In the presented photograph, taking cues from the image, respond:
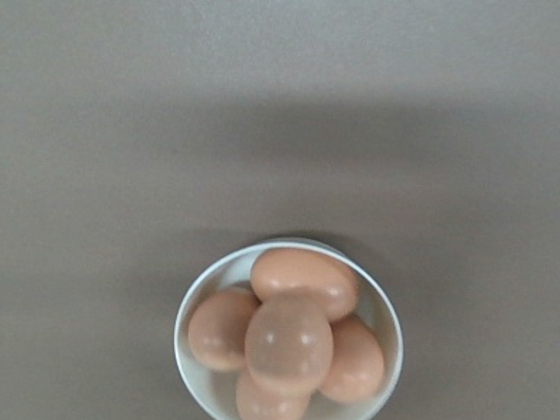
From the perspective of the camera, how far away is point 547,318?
313 mm

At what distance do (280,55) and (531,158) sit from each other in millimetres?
142

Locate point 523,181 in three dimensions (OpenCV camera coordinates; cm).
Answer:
(13.1, -1.5, 29.5)

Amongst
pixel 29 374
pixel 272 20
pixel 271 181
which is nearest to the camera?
pixel 272 20

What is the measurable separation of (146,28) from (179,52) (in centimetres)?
2.0

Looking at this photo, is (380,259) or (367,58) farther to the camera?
(380,259)

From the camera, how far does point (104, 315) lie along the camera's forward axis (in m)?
0.34

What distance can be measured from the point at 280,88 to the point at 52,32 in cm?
12.0

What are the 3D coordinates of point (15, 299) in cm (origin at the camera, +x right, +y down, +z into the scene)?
(-16.1, 5.5, 34.2)

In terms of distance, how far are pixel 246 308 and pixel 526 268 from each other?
15.9cm

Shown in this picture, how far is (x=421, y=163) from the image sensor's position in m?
0.30

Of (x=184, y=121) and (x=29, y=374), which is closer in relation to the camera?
(x=184, y=121)

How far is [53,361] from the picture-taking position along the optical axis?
0.35 metres

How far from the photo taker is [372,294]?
29.2 cm

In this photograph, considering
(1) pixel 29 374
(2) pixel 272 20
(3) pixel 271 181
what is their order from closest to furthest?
(2) pixel 272 20
(3) pixel 271 181
(1) pixel 29 374

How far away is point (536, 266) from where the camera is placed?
0.31 metres

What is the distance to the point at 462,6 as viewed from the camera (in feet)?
0.91

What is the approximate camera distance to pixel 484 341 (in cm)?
32.1

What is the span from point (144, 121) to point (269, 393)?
15.8cm

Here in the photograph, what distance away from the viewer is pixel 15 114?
312 millimetres

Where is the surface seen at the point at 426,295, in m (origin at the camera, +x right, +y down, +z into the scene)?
(0.085, 0.050, 0.317)

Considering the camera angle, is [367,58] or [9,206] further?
[9,206]

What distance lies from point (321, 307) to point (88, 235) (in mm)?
144
